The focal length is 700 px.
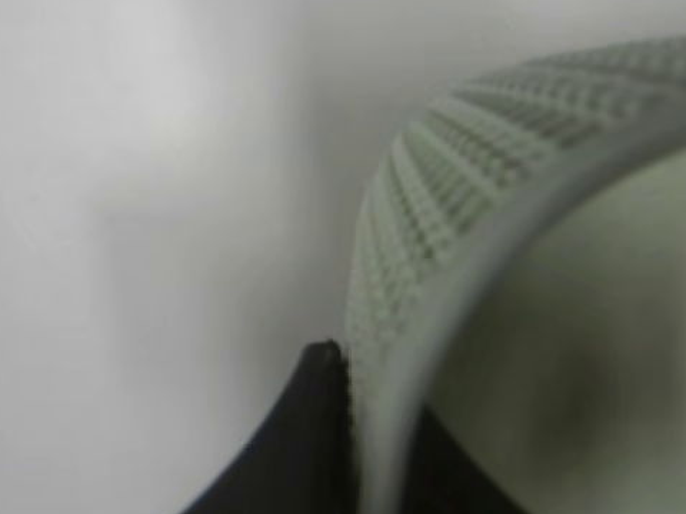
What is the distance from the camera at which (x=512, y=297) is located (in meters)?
0.17

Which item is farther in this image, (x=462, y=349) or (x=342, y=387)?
(x=462, y=349)

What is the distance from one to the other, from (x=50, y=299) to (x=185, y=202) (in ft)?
0.15

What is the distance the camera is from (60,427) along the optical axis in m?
0.21

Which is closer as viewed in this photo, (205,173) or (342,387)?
(342,387)

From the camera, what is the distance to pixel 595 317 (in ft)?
0.58

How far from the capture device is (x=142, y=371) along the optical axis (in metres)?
0.21

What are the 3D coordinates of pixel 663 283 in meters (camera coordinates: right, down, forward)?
(0.078, 0.006, 0.174)

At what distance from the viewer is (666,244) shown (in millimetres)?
170

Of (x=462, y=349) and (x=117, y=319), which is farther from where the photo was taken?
(x=117, y=319)

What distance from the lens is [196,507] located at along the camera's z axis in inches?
2.95

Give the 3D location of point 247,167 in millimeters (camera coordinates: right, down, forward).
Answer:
(-26, -25, 193)

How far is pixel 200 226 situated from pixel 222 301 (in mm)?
24

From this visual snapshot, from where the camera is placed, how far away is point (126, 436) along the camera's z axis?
0.704 ft

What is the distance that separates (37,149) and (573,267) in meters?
0.14

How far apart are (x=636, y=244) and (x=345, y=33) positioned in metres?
0.09

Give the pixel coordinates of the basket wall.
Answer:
(476, 152)

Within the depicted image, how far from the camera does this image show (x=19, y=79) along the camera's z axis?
17.7 centimetres
